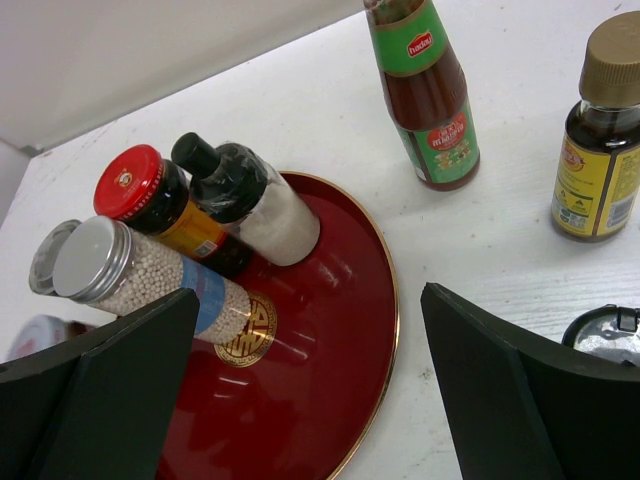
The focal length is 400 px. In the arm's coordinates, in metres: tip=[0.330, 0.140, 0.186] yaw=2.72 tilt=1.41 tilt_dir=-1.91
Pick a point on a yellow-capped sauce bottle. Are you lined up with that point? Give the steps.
Yellow-capped sauce bottle: pixel (598, 169)
Going straight down, the gripper lands at: (422, 374)
Gap right in the picture ≈ 0.122 m
Gap up in the picture ≈ 0.070 m
Picture right, in the arm's axes = (cos(yaw), sin(yaw)) = (cos(2.72), sin(2.72)) = (-0.912, 0.409)
Picture up, in the arm's axes = (-sin(yaw), cos(yaw)) = (-0.409, -0.912)
Move = gap right × picture right + gap up × picture up = 0.122 × (-0.912, 0.409) + 0.070 × (-0.409, -0.912) = (-0.140, -0.014) m
Target = tip + move = (0.330, 0.140) + (-0.140, -0.014) = (0.190, 0.126) m
Length of the move = √((-0.140)² + (-0.014)²) = 0.141 m
Lined up (within 0.02 m)? 0.141 ≥ 0.02, so no
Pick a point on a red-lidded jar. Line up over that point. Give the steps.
Red-lidded jar: pixel (143, 187)
Going straight down, the gripper lands at: (422, 374)
Gap right in the picture ≈ -0.149 m
Gap up in the picture ≈ 0.119 m
Picture right, in the arm's axes = (cos(yaw), sin(yaw)) = (cos(2.72), sin(2.72)) = (-0.912, 0.409)
Picture up, in the arm's axes = (-sin(yaw), cos(yaw)) = (-0.409, -0.912)
Move = gap right × picture right + gap up × picture up = -0.149 × (-0.912, 0.409) + 0.119 × (-0.409, -0.912) = (0.087, -0.169) m
Target = tip + move = (0.330, 0.140) + (0.087, -0.169) = (0.417, -0.029) m
Length of the move = √(0.087² + (-0.169)²) = 0.190 m
Lined up to begin with (within 0.02 m)? 0.190 ≥ 0.02, so no
